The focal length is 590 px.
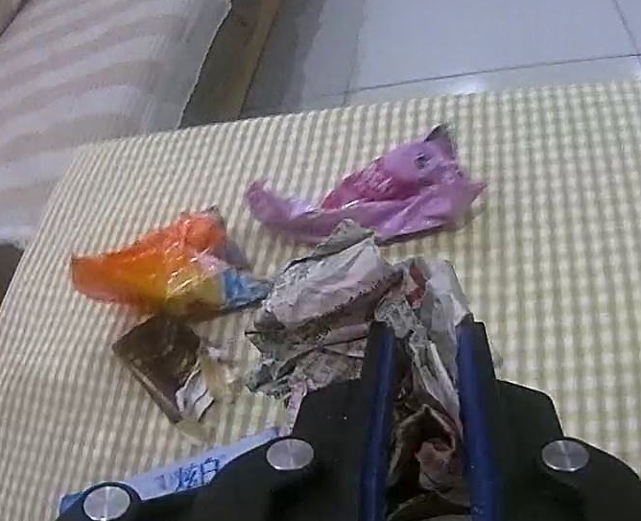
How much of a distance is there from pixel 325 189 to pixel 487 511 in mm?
341

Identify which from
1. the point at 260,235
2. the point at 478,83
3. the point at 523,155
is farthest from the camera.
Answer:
the point at 478,83

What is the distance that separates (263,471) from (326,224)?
0.270 metres

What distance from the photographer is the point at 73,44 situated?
0.857m

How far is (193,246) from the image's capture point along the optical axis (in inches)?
13.68

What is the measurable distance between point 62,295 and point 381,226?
263 millimetres

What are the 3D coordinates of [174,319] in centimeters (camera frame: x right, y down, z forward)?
(-9.2, 3.7, 36.0)

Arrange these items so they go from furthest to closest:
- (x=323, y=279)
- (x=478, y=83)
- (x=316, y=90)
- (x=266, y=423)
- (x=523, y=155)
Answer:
(x=316, y=90), (x=478, y=83), (x=523, y=155), (x=266, y=423), (x=323, y=279)

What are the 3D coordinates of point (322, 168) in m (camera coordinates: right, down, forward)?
(0.001, -0.065, 0.416)

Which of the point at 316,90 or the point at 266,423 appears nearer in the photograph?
the point at 266,423

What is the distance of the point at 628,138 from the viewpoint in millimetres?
338

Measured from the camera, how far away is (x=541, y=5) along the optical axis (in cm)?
112.7

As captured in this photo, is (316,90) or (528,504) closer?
(528,504)

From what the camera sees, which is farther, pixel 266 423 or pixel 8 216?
pixel 8 216

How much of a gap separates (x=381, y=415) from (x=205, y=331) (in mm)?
289

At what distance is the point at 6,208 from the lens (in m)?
0.643

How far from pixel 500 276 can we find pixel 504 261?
1.0 centimetres

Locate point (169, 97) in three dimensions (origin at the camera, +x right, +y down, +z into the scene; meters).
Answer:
(-0.206, -0.209, 0.746)

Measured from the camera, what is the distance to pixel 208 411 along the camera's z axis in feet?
1.110

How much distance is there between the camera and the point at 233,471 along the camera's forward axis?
0.083 metres

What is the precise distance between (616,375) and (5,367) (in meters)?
0.427

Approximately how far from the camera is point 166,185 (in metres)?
0.468

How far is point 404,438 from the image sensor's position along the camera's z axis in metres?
0.117
